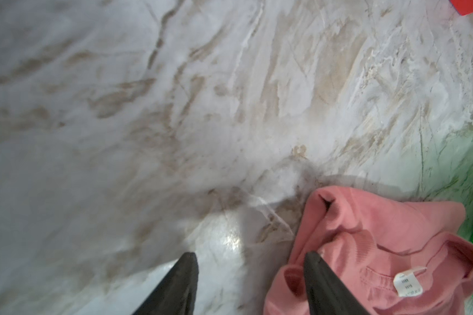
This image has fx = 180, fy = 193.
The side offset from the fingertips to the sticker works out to 14 centimetres to the right.
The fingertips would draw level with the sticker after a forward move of 4 centimetres.
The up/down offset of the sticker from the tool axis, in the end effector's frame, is 9 centimetres down.
